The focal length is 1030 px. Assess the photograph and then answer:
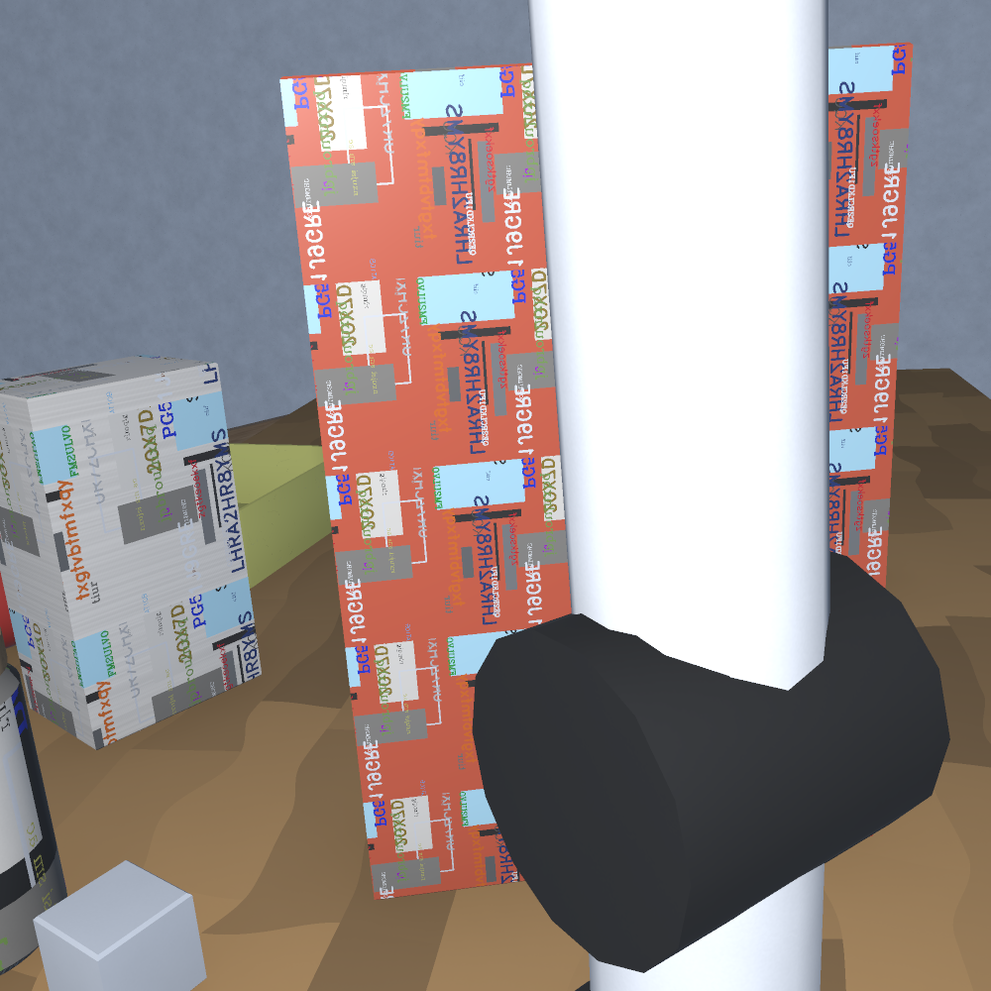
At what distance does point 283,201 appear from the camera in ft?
10.644

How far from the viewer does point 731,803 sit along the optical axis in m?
0.180

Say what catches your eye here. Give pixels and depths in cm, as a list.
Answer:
- block [122, 935]: 31.0 cm

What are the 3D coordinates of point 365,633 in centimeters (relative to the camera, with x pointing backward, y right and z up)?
(-34.1, -4.3, -4.6)

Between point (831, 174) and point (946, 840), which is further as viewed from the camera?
point (946, 840)

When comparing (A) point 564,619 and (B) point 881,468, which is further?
(B) point 881,468

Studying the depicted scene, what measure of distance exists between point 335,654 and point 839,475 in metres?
0.320

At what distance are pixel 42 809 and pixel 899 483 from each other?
66.6 centimetres

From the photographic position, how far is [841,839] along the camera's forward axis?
0.202m

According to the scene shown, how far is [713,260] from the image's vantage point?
0.170 meters

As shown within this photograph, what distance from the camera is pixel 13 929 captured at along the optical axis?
1.118 feet

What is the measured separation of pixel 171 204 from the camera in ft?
10.943

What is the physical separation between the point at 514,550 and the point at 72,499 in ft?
0.753

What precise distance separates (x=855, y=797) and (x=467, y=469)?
166 mm

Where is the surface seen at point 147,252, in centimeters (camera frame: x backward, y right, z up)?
(-340.6, -115.5, 80.6)

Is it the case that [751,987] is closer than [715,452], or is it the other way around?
[715,452]

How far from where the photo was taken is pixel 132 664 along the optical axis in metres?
0.493

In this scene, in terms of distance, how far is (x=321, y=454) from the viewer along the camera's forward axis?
0.817 m
